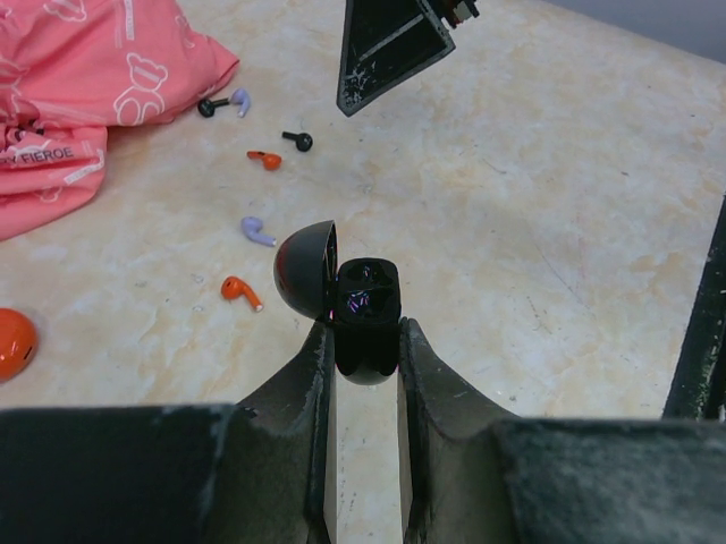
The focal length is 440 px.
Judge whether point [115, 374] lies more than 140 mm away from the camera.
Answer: Yes
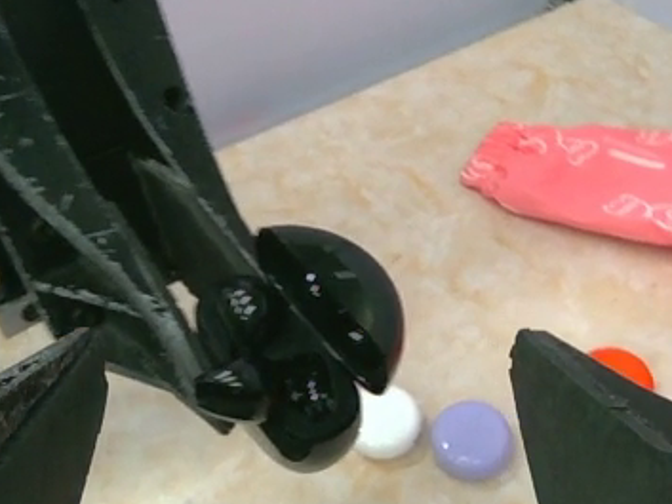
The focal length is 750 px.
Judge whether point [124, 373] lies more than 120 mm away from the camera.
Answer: Yes
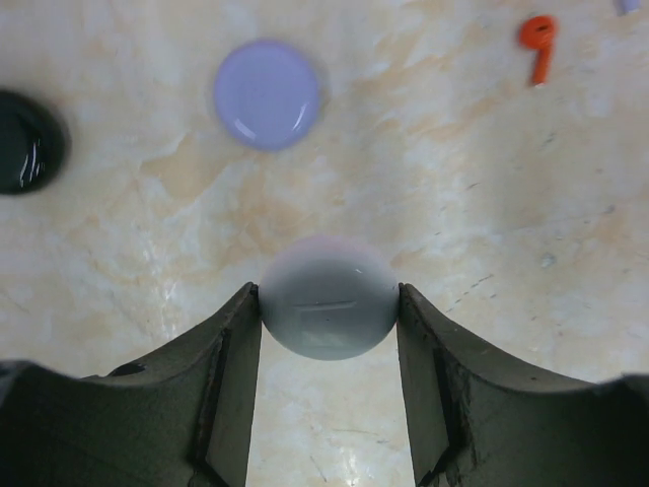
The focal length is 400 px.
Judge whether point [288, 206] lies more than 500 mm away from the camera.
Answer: No
